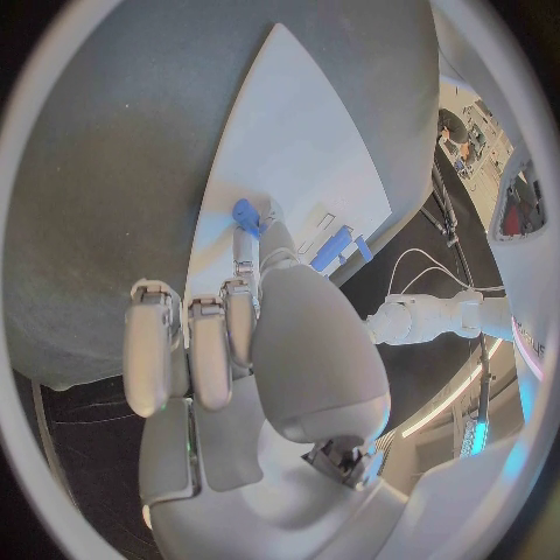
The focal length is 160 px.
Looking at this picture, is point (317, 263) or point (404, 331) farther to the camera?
point (404, 331)

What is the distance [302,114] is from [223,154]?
5.1 centimetres

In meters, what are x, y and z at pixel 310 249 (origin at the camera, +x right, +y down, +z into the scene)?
(0.045, -0.030, 0.189)

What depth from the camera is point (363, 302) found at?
75.5 centimetres

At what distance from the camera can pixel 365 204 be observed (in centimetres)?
19.8

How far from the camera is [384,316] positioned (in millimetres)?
331

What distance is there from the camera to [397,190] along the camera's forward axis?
0.221 metres

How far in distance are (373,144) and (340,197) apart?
6.0 centimetres

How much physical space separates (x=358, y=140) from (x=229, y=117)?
10.9 centimetres

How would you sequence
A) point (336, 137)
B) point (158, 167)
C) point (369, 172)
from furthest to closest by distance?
point (369, 172)
point (336, 137)
point (158, 167)

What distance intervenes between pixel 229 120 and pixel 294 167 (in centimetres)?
5.5

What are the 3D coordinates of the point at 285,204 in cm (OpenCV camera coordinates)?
(0.9, -5.1, 12.8)

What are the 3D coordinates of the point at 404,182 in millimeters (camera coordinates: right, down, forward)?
(243, -146, 211)

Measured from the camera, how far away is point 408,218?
0.499 m

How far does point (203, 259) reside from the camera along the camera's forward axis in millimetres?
129

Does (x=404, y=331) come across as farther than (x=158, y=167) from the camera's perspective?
Yes

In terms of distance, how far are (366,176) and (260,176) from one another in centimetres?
13.4

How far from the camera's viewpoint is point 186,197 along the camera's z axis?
83 millimetres

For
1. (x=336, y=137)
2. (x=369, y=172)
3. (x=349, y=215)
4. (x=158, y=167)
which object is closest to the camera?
(x=158, y=167)

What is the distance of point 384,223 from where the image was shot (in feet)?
1.087

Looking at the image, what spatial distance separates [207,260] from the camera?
133mm

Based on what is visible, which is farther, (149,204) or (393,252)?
(393,252)
